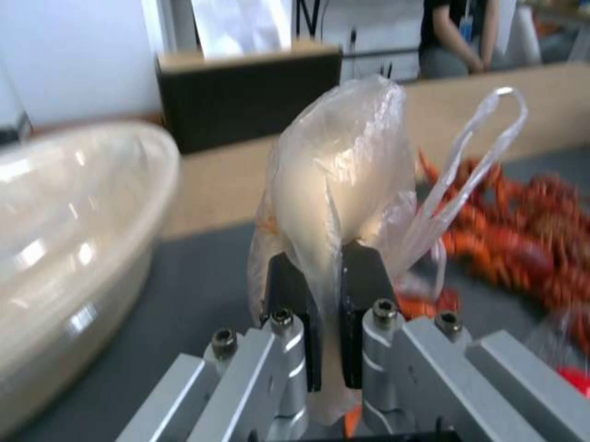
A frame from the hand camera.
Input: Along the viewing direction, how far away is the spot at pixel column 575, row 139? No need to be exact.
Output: Somewhere near 39 cm.
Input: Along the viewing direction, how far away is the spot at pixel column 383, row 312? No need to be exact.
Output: Somewhere near 10 cm.
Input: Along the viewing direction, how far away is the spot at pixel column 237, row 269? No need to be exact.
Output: Somewhere near 23 cm.
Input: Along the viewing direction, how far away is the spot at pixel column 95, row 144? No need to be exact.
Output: Somewhere near 22 cm.
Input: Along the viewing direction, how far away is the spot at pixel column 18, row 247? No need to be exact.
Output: Somewhere near 19 cm.
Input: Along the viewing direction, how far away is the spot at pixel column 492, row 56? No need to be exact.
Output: Somewhere near 164 cm.
